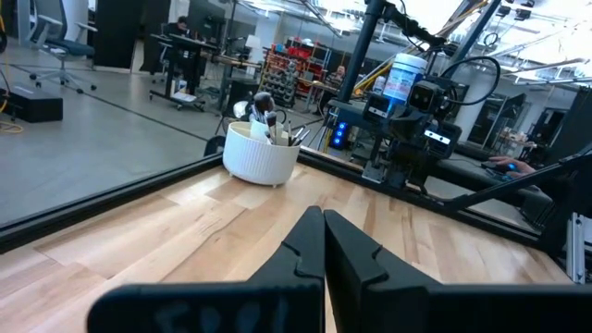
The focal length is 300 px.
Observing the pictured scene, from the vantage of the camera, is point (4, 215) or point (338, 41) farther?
point (338, 41)

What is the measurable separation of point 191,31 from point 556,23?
4038 mm

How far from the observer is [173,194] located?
0.369m

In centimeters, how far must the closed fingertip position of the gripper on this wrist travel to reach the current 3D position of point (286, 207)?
30.5

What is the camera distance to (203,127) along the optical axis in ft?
9.216

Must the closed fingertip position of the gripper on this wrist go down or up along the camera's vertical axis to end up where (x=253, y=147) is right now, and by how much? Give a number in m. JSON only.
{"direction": "up", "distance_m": 0.050}

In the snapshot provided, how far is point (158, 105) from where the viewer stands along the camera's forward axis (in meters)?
2.982

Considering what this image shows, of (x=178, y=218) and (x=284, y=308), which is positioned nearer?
(x=284, y=308)

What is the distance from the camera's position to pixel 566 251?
0.535 metres

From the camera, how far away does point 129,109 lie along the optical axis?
8.846ft

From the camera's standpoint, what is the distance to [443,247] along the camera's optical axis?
0.427 m

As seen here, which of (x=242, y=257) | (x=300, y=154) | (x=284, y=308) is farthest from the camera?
(x=300, y=154)

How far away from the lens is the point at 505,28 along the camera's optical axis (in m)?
3.340

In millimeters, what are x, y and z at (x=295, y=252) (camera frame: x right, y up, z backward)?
(-1, -20, -71)

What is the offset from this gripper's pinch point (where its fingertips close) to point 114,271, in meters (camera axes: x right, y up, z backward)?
(-0.164, -0.067, -0.139)

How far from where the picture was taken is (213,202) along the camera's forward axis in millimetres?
377

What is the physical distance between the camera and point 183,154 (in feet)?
7.392

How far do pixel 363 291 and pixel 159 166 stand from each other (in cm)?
216.8

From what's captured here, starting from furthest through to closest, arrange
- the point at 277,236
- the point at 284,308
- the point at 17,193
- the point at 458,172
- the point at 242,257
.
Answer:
the point at 17,193 > the point at 458,172 > the point at 277,236 > the point at 242,257 > the point at 284,308

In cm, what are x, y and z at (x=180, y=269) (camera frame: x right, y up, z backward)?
(-10.7, -9.1, -27.1)

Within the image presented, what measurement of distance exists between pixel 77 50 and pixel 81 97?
908mm

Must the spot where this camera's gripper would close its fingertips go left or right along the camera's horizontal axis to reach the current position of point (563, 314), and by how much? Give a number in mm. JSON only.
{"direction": "right", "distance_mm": 23}

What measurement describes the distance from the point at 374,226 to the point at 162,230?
27.6 cm

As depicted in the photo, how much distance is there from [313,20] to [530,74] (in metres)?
2.540

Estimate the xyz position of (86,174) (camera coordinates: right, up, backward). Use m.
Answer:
(-1.235, -0.030, -1.727)

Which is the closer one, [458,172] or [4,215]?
[458,172]

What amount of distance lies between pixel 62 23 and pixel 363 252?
13.777 feet
